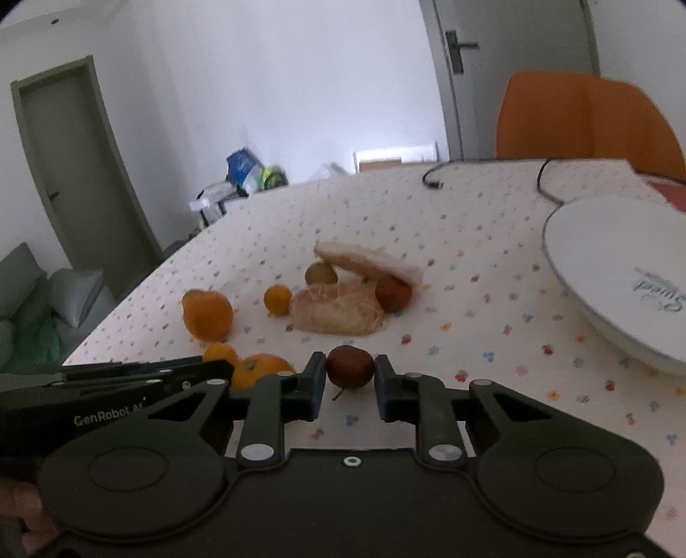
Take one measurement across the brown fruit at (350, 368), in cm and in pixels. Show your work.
True span ≈ 1.9 cm
Endpoints: (350, 345), (350, 389)
Span in pixels = 389 - 345 = 44 px
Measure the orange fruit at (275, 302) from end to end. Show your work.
True span ≈ 2.4 cm
Endpoints: (274, 314), (279, 284)
Span in pixels = sqrt((279 - 274)^2 + (314 - 284)^2) = 30 px
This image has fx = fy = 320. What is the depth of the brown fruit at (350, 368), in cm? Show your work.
Distance from the camera = focal length * true span / span in pixels = 320 * 1.9 / 44 = 13.8 cm
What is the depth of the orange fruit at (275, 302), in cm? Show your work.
Distance from the camera = focal length * true span / span in pixels = 320 * 2.4 / 30 = 25.6 cm
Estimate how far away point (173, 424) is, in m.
0.060
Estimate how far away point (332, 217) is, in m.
0.392
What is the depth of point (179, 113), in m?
1.789
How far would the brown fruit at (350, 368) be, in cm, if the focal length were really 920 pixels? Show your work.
Distance from the camera = focal length * true span / span in pixels = 920 * 1.9 / 44 = 39.7 cm
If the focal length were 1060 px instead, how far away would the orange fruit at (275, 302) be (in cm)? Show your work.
Distance from the camera = focal length * true span / span in pixels = 1060 * 2.4 / 30 = 84.8 cm
